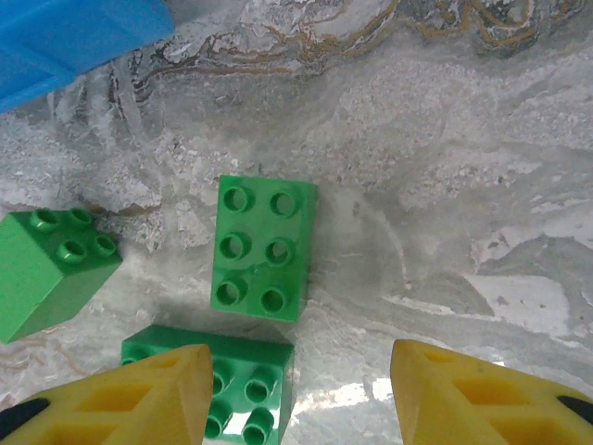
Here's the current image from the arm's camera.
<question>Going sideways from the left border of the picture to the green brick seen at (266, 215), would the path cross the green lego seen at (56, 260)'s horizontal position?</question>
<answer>Yes</answer>
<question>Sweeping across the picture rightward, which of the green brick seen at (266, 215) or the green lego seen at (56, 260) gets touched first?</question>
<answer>The green lego</answer>
